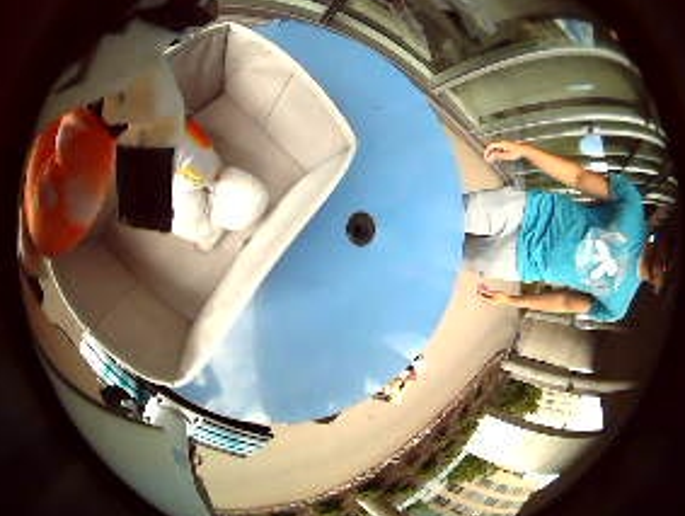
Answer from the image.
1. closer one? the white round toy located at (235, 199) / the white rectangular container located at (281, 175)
the white round toy
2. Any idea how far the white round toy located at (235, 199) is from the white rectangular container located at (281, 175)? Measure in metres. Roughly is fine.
0.11m
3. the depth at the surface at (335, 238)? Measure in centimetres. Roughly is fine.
36cm
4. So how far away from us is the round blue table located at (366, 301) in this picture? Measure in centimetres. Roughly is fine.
43cm
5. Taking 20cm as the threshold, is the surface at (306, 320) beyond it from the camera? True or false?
true
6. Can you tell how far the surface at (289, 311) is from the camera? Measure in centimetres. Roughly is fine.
34cm
